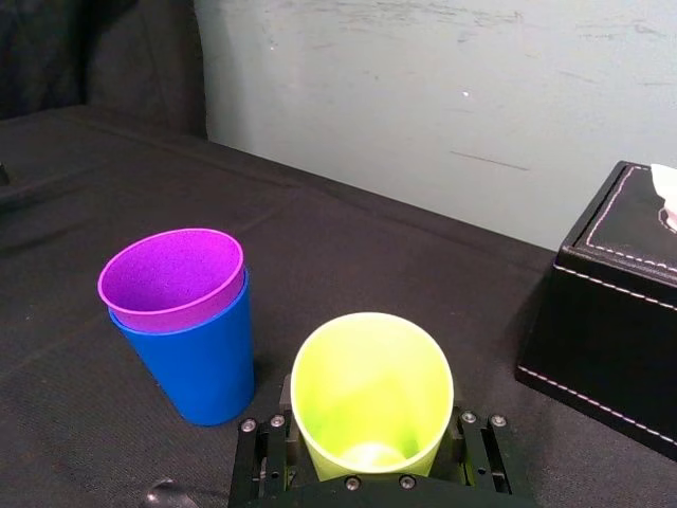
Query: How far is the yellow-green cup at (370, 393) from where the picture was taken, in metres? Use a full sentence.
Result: The distance between the lens and the yellow-green cup at (370, 393) is 0.185 metres.
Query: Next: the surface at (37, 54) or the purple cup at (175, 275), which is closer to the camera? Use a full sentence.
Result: For the surface at (37, 54) versus the purple cup at (175, 275), closer to the camera is the purple cup at (175, 275).
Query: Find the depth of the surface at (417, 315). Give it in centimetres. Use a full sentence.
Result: Along the camera's viewing axis, the surface at (417, 315) is 29.3 centimetres out.
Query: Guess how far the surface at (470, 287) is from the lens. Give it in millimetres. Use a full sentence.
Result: The camera sees the surface at (470, 287) at a depth of 315 millimetres.
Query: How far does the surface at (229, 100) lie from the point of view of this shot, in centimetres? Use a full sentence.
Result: The surface at (229, 100) has a depth from the camera of 94.0 centimetres.
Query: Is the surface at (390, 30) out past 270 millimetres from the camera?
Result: Yes.
